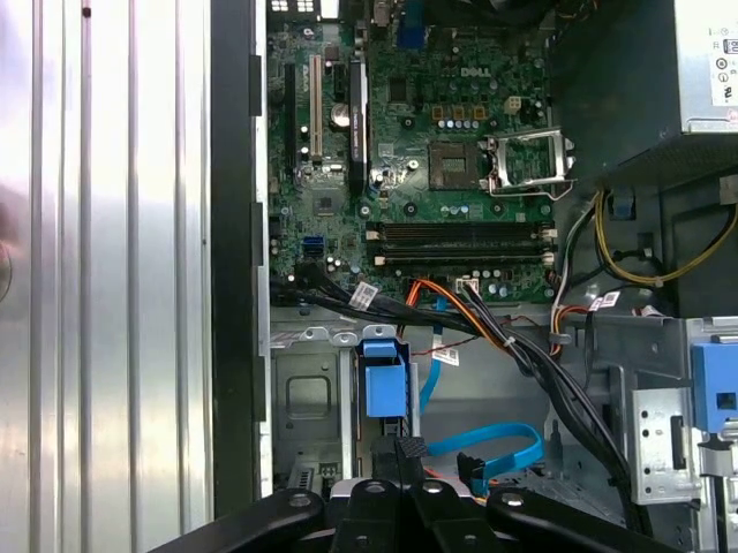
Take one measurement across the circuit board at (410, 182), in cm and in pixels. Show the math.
Physical span: about 19.9 cm
Opposite edges: (410, 51), (410, 278)
Span in pixels = 278 - 51 = 227 px
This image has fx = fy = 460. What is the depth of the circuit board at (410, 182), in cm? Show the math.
Distance = focal length * physical span / span in pixels = 460 * 19.9 / 227 = 40.3 cm
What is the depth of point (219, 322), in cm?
21.8
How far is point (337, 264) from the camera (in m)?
0.372
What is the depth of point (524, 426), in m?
0.255
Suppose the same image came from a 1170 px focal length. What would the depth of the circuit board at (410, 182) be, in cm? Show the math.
Distance = focal length * physical span / span in pixels = 1170 * 19.9 / 227 = 102.6 cm
